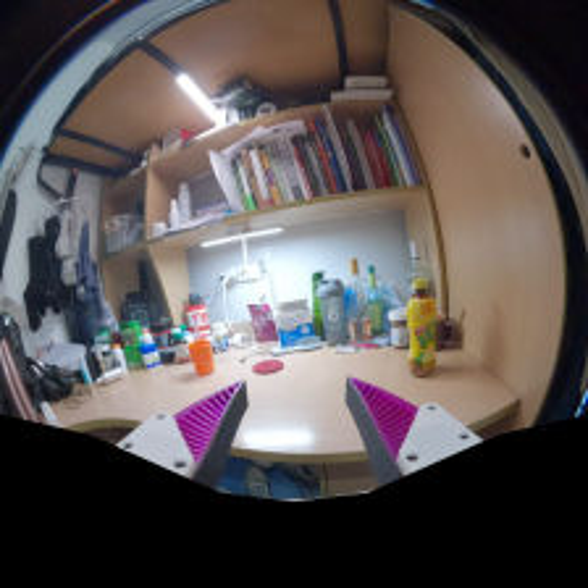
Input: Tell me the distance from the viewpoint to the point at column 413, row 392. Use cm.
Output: 37.7
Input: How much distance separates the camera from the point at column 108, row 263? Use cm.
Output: 85.7
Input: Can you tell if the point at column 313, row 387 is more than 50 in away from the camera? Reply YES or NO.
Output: NO
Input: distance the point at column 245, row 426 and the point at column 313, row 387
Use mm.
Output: 190
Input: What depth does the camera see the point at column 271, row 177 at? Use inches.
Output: 26.6
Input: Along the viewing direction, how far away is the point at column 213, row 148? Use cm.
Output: 73.7
